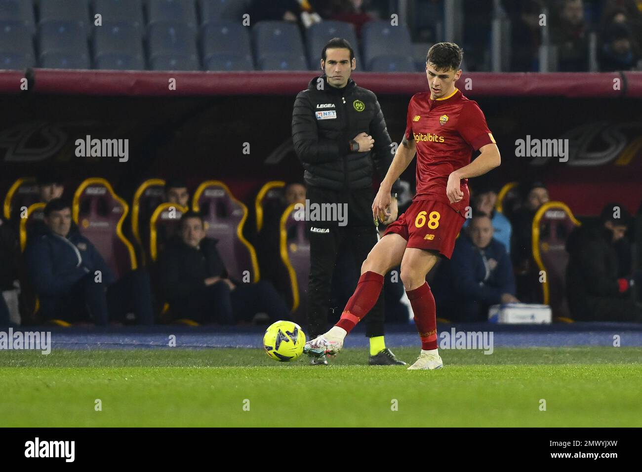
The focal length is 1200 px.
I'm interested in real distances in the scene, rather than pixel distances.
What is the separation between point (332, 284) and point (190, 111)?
6.80 ft

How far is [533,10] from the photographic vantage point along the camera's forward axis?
13.2m

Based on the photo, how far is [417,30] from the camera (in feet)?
45.3

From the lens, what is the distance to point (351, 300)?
6324 millimetres

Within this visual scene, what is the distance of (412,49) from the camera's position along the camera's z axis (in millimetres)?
13227

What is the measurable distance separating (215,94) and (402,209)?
241 centimetres

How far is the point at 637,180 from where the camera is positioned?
12.3 m

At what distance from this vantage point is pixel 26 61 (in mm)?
11875

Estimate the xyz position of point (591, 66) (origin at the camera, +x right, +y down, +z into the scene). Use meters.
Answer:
(2.80, -1.75, 12.41)

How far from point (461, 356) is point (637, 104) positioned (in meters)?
4.31

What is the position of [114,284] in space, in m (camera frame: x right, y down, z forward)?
(-1.86, 0.44, 10.86)

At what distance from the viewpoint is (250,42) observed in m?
12.9

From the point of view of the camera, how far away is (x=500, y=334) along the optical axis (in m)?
10.3

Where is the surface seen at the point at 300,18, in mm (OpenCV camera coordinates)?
(-218, -2371, 13062)

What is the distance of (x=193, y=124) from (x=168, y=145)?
40cm

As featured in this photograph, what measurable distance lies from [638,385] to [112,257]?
21.6ft

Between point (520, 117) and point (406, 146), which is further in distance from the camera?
point (520, 117)

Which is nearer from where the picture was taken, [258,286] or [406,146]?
[406,146]

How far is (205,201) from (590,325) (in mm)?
3805

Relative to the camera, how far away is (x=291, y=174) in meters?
11.9

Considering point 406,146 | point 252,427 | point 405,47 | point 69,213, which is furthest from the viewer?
point 405,47

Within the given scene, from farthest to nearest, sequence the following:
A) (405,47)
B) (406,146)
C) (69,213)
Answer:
(405,47) → (69,213) → (406,146)
